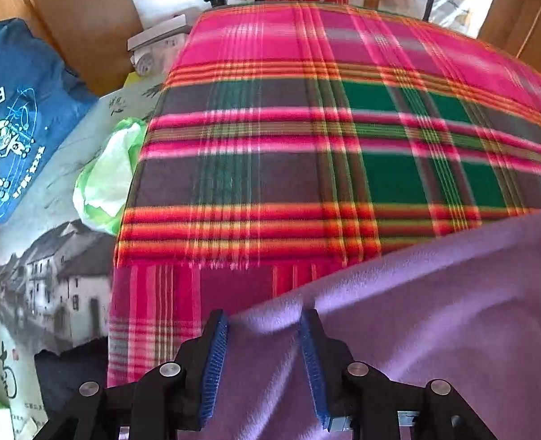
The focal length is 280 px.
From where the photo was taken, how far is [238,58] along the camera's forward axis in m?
0.210

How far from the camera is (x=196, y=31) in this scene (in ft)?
0.798

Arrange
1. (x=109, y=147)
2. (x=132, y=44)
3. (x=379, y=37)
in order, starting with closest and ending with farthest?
(x=379, y=37), (x=109, y=147), (x=132, y=44)

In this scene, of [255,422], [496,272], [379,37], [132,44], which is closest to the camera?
[255,422]

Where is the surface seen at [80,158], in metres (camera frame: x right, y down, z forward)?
(-0.285, -0.101, 0.339)

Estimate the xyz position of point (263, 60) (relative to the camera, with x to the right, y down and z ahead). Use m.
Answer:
(-0.005, -0.135, 0.207)

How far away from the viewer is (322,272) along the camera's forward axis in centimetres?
13.3

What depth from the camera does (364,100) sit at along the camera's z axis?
18.3 cm

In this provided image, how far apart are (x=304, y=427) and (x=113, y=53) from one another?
1.116 meters

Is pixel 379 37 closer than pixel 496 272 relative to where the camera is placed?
No

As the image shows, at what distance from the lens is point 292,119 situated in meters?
0.175

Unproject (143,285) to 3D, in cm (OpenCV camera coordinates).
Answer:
(-6.8, 3.4, 13.3)

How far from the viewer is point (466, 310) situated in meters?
0.114

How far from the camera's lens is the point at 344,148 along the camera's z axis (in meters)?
0.164

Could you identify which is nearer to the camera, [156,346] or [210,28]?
[156,346]

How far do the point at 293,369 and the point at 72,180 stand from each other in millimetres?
387

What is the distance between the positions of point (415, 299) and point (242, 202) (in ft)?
0.340

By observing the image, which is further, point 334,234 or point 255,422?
point 334,234

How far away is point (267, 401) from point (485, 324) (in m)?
0.125

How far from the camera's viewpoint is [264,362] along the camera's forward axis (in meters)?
0.108

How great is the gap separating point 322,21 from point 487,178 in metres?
0.226

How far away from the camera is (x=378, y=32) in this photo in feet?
0.771

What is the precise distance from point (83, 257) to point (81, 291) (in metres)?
0.041
